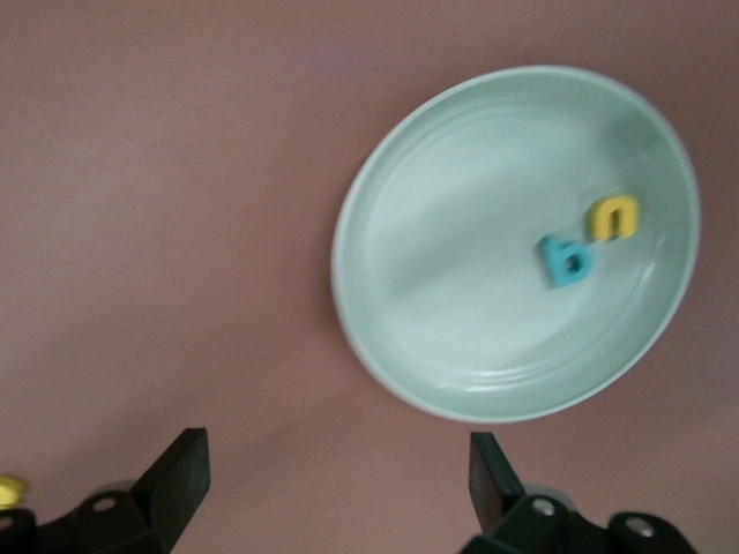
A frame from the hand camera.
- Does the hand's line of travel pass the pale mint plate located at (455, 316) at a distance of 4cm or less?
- nope
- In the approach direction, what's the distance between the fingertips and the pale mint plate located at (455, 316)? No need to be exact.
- 11cm
